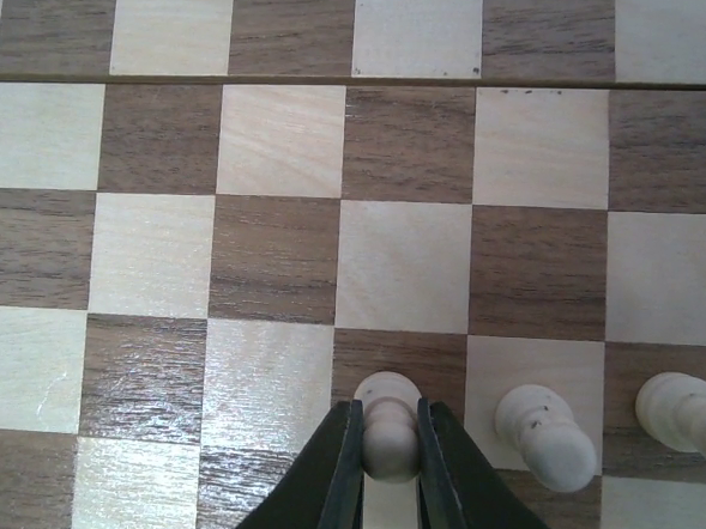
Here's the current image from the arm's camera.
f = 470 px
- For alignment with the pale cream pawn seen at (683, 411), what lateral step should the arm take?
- Right 0.058 m.
